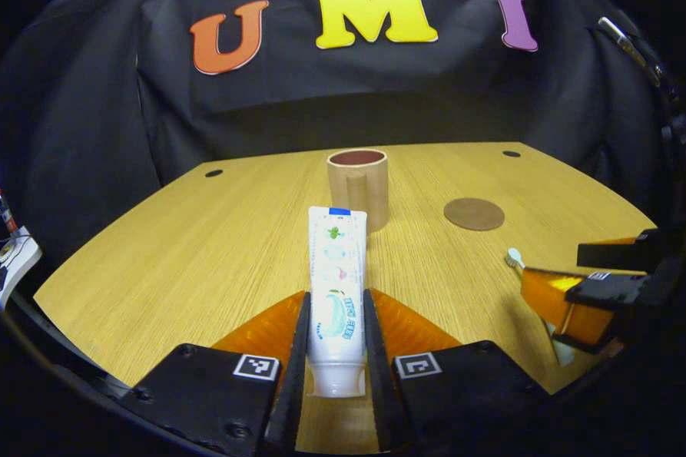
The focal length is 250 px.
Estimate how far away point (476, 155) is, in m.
0.508
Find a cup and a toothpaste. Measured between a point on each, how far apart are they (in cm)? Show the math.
Cup: at (359, 179), depth ≈ 24.1 cm
Toothpaste: at (336, 281), depth ≈ 13.3 cm
Gap in the image plane ≈ 7.7 cm
Depth gap = 24.1 − 13.3 = 10.8 cm
Total distance = √(gap in the image plane² + depth gap²) = √(7.7² + 10.8²) = 13.3 cm
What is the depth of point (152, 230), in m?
0.326
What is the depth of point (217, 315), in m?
0.180
